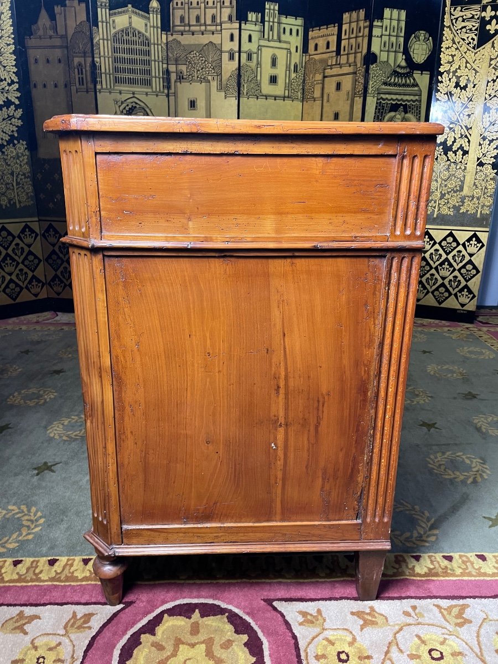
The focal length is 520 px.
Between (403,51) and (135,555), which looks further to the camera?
(403,51)

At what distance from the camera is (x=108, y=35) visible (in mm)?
3592

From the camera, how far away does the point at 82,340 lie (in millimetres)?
1108

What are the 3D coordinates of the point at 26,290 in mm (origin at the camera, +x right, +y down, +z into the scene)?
(-1698, -315, 3977)

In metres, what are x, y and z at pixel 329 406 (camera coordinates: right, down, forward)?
(0.18, 0.16, 1.15)

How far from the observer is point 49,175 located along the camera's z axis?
3852mm

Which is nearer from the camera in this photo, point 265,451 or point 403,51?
point 265,451

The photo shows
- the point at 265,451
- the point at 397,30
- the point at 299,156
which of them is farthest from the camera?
the point at 397,30

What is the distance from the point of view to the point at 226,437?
1.16 m

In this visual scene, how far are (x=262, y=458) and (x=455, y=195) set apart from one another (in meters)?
3.36

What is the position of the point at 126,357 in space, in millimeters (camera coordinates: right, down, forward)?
(-258, 54, 1094)

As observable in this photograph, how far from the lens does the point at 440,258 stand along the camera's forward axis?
4047 mm

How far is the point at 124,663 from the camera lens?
113 centimetres

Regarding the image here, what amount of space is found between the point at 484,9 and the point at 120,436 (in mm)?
3900

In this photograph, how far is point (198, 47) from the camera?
3.72 metres

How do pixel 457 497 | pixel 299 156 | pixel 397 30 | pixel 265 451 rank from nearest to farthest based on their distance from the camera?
pixel 299 156
pixel 265 451
pixel 457 497
pixel 397 30

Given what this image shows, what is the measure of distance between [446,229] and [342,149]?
330 centimetres

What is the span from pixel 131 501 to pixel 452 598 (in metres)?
0.85

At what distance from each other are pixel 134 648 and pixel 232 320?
77cm

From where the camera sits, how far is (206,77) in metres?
3.78

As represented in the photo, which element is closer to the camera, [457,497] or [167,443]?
[167,443]

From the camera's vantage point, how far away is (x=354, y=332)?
1102 mm

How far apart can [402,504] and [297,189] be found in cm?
121
